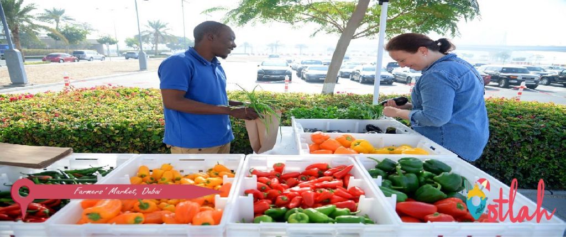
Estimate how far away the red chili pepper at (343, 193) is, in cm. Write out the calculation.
Edges: (334, 190), (353, 197)
Physical size ≈ 12.9 cm
Size in pixels = √((353 - 334)² + (197 - 190)²) = 20 px
Focal length ≈ 290 px
Depth = focal length · physical size / size in pixels = 290 · 12.9 / 20 = 187.1 cm
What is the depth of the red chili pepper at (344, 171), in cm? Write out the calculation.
Edges: (333, 177), (353, 165)
Physical size ≈ 16.4 cm
Size in pixels = √((353 - 333)² + (177 - 165)²) = 23 px
Depth = focal length · physical size / size in pixels = 290 · 16.4 / 23 = 206.8 cm
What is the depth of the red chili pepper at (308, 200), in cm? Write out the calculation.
Edges: (308, 190), (308, 207)
Physical size ≈ 10.4 cm
Size in pixels = 207 - 190 = 17 px
Depth = focal length · physical size / size in pixels = 290 · 10.4 / 17 = 177.4 cm
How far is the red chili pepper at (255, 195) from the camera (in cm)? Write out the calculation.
Edges: (246, 190), (263, 199)
Physical size ≈ 12.3 cm
Size in pixels = √((263 - 246)² + (199 - 190)²) = 19 px
Depth = focal length · physical size / size in pixels = 290 · 12.3 / 19 = 187.7 cm
